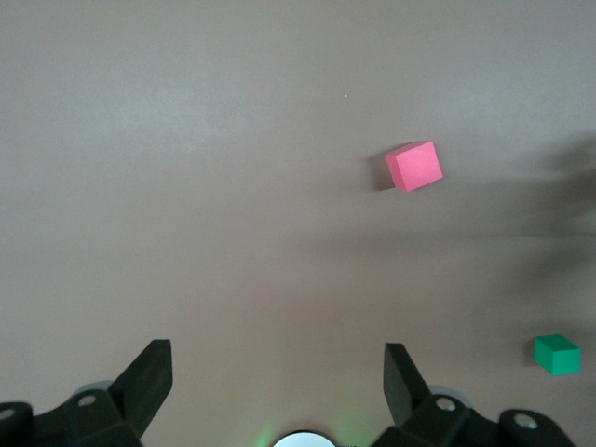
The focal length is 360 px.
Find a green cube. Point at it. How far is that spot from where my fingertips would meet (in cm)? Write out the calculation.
Where the fingertips would meet: pixel (278, 363), depth ≈ 16.4 cm
Green cube: pixel (555, 353), depth ≈ 63.9 cm
Forward = object depth - fingertip depth = 63.9 - 16.4 = 47.5 cm
Right of the fingertips ≈ 46.5 cm
Down from the fingertips ≈ 16.3 cm
Straight-line distance = sqrt(forward^2 + right^2 + down^2) = sqrt(47.5^2 + 46.5^2 + 16.3^2) = 68.4 cm
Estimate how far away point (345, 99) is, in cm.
57.7
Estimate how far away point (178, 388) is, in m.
0.687
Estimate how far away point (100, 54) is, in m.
0.549
